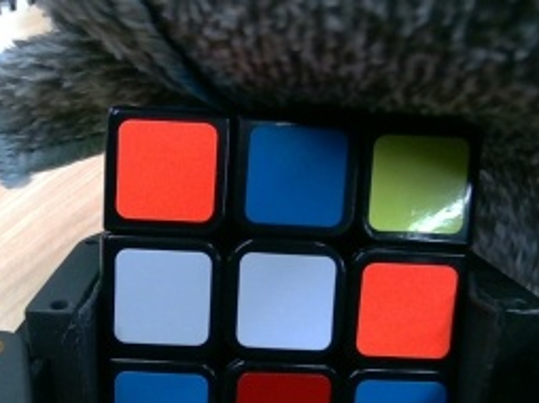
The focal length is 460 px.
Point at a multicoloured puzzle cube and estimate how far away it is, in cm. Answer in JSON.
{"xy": [283, 251], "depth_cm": 7.9}
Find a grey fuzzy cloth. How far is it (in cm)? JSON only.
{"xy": [465, 62], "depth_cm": 6.9}
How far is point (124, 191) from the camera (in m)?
0.079
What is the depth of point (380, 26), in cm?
6.6
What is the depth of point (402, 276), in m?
0.079
